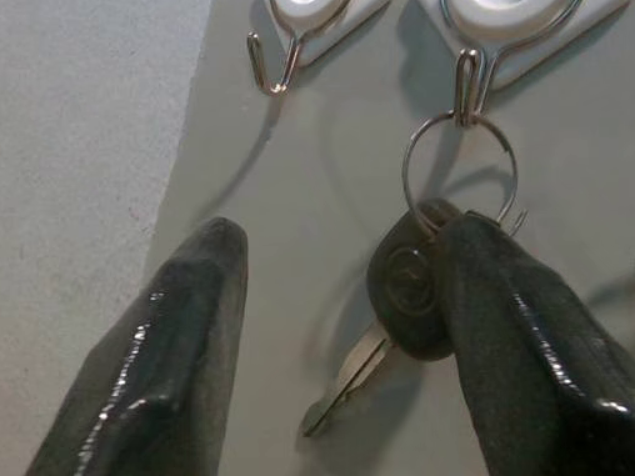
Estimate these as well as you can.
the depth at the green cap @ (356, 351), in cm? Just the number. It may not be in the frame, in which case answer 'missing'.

missing

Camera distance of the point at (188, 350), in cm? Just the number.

6.2

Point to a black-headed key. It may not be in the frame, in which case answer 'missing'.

(410, 286)

